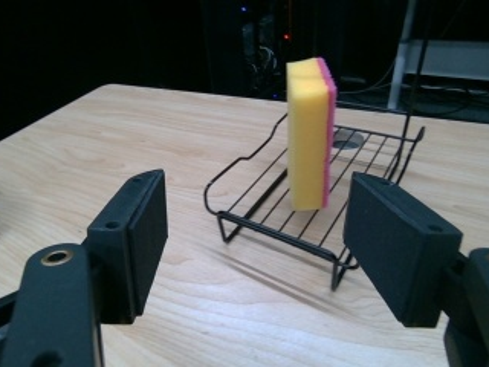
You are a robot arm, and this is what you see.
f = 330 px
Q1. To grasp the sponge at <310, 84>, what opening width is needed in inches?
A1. about 1.3 in

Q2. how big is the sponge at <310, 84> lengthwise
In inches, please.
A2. about 4.9 in

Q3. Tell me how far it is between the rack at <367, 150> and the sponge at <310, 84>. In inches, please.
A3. about 8.0 in

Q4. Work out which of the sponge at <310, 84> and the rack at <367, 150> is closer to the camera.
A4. the sponge

